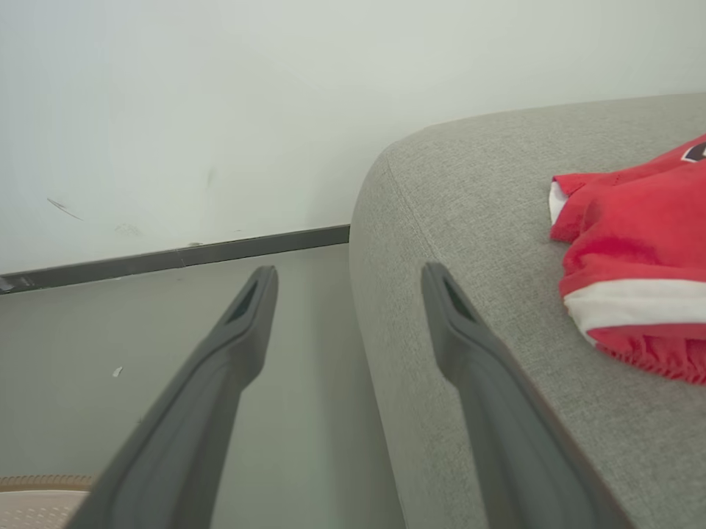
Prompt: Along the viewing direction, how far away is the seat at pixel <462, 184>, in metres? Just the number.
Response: 0.272

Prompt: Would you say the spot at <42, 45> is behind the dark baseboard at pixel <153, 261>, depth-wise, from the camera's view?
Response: no

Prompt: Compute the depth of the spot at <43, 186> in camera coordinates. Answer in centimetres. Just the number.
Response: 56.1

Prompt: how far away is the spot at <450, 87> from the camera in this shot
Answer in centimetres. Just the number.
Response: 58.2

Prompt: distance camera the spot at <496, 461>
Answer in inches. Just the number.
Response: 2.6

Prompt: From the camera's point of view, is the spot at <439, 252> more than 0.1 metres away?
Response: yes

